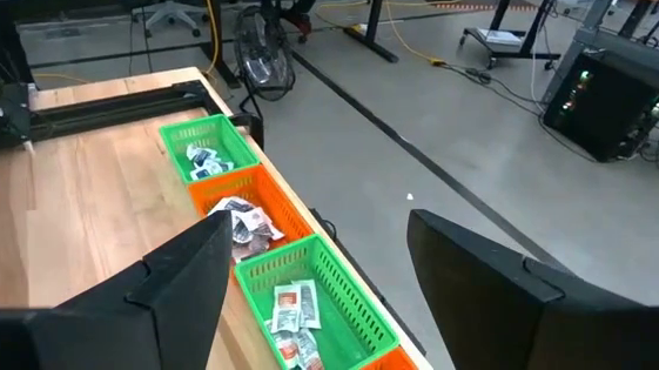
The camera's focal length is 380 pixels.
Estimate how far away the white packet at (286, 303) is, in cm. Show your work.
Actual span ~ 5.0 cm
Endpoints: (285, 329), (288, 285)
Span in the image = sqrt((288 - 285)**2 + (329 - 285)**2) = 44 px
Depth = focal length * actual span / span in the image = 380 * 5.0 / 44 = 43.2 cm
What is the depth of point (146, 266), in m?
0.07
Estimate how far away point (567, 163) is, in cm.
216.6
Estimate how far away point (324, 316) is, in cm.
43.2
